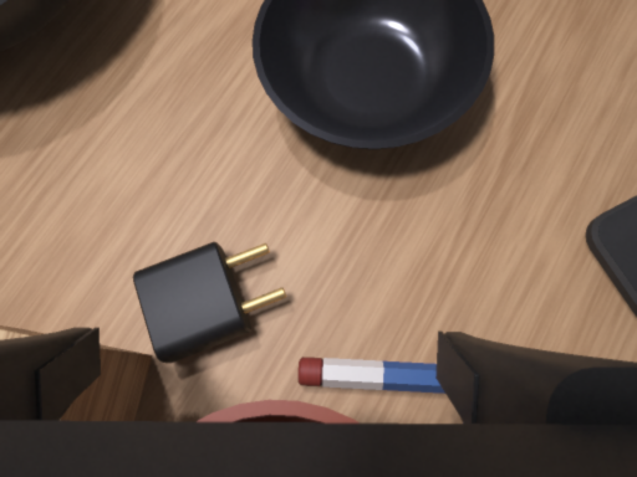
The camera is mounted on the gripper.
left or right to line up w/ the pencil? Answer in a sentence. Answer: With respect to the fingers, the pencil is located on the right.
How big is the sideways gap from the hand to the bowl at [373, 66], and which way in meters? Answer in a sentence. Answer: The sideways correction needed to align the end effector with the bowl at [373, 66] is 0.040 metres to the right.
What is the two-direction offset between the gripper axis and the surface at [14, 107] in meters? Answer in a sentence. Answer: Lining up the fingers on the surface at [14, 107] means moving them 0.124 metres to the left and 0.080 metres up.
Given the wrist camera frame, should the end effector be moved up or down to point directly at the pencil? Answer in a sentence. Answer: In image space, the end effector points at the pencil after moving down.
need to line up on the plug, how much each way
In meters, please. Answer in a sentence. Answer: Before approaching the plug, the arm must first move 0.030 metres to the left and 0.004 metres up.
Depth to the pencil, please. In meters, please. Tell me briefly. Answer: From the lens, the pencil is about 0.182 metres away.
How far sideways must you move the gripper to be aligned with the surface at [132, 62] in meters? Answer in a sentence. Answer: The left-right offset of the surface at [132, 62] with respect to the end effector is 0.071 metres to the left.
